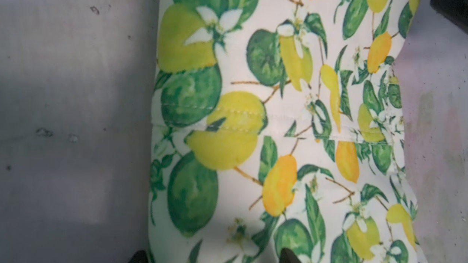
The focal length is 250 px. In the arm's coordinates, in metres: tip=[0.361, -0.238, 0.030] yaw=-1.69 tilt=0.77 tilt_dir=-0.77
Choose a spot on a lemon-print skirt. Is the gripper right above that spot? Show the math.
Lemon-print skirt: pixel (289, 0)
Going straight down, the gripper lands at: (209, 260)
Offset right in the picture ≈ 0.021 m
Offset up in the picture ≈ 0.092 m
Picture right, in the arm's axes = (cos(yaw), sin(yaw)) = (cos(-1.69), sin(-1.69)) = (-0.119, -0.993)
Picture up, in the arm's axes = (-sin(yaw), cos(yaw)) = (0.993, -0.119)
Move = offset right × picture right + offset up × picture up = 0.021 × (-0.119, -0.993) + 0.092 × (0.993, -0.119) = (0.089, -0.032) m
New position = tip + move = (0.361, -0.238) + (0.089, -0.032) = (0.450, -0.270) m
Length of the move = √(0.089² + (-0.032)²) = 0.095 m
Lined up (within 0.02 m)? 0.095 ≥ 0.02, so no
